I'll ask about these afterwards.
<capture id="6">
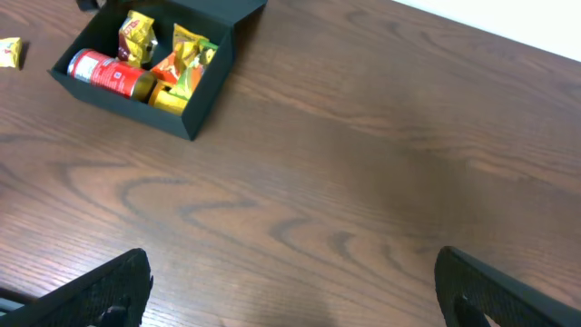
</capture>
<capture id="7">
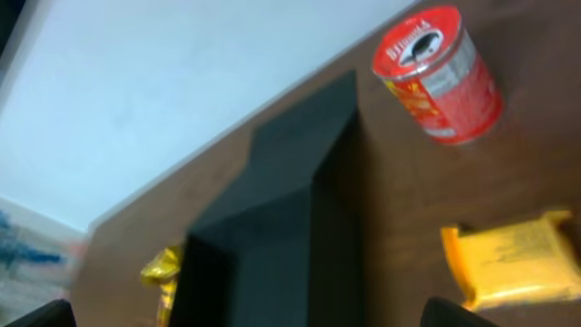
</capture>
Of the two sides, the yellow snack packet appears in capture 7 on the right.
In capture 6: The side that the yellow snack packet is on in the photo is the left.
